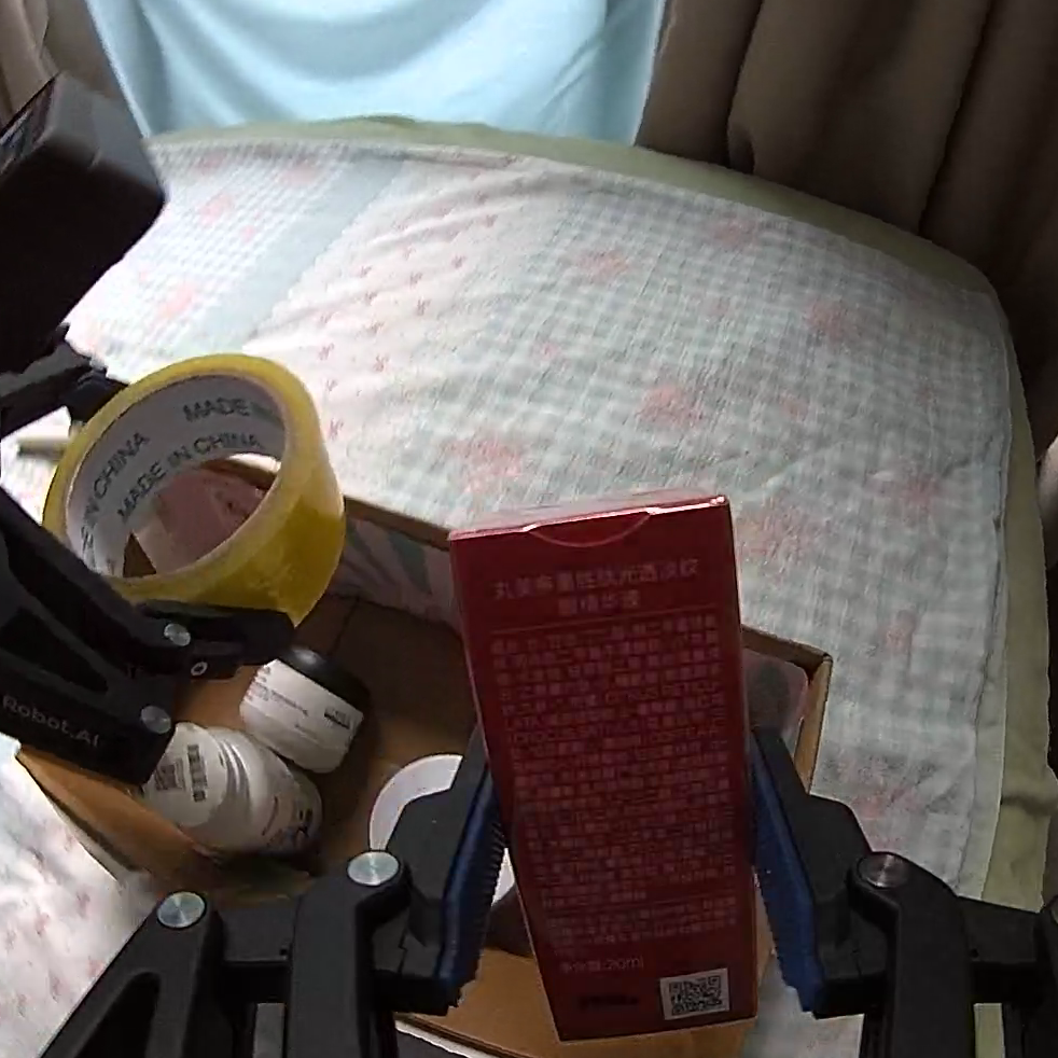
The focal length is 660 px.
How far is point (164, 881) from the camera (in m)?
0.188
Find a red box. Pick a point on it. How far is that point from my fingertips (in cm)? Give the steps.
Where the fingertips would meet: pixel (629, 759), depth ≈ 12.9 cm
Red box: pixel (600, 614), depth ≈ 9.5 cm
Ahead = object depth − fingertip depth = 9.5 − 12.9 = -3.4 cm
Right of the fingertips ≈ -0.4 cm
Down from the fingertips ≈ -3.1 cm
Distance = √(ahead² + right² + down²) = √((-3.4)² + (-0.4)² + (-3.1)²) = 4.6 cm
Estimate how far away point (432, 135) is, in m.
0.572
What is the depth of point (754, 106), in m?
0.537
